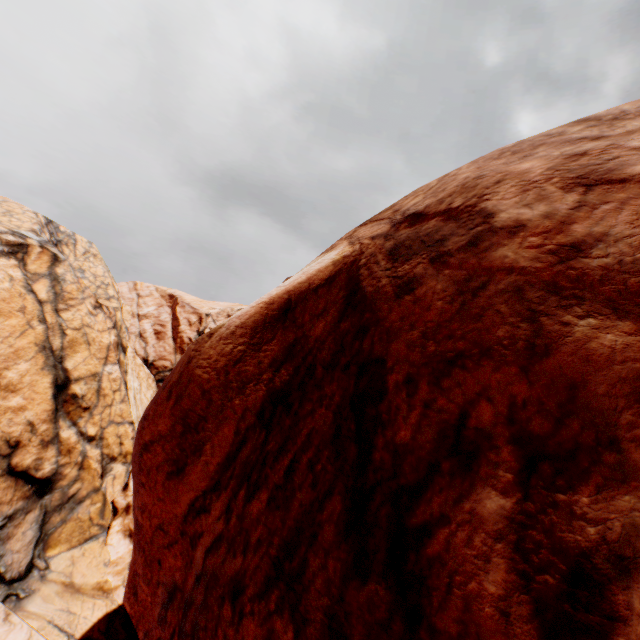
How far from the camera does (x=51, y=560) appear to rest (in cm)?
1691

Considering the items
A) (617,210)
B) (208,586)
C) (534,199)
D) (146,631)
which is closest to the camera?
(617,210)

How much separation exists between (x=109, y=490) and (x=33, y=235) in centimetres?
1600

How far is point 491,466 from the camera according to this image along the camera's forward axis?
1.61 m

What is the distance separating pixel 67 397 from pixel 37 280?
676cm

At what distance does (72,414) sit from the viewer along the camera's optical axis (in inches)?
728

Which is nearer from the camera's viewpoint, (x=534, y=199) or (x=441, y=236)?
(x=534, y=199)

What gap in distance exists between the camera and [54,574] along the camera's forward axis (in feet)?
54.2

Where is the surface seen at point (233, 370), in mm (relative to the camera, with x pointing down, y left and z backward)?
(476, 816, -3018)

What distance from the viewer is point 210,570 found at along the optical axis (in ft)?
8.88

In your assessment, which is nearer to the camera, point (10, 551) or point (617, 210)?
point (617, 210)

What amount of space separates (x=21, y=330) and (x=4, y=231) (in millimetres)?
5599

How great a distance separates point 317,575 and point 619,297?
2.29 m

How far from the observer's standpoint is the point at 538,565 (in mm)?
1391

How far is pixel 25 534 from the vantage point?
1609 centimetres

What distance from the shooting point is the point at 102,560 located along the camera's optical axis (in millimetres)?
18016

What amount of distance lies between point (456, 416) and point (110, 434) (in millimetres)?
24739

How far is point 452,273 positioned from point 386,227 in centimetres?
100

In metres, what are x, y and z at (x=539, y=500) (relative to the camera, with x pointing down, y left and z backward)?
(0.83, -1.01, -1.47)

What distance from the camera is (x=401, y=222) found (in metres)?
2.74

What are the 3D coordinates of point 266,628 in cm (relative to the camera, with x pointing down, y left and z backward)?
(208, 36, -216)

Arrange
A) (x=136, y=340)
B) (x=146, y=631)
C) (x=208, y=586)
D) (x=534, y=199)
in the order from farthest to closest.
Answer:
(x=136, y=340) > (x=146, y=631) > (x=208, y=586) > (x=534, y=199)

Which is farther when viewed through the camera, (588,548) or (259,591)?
(259,591)
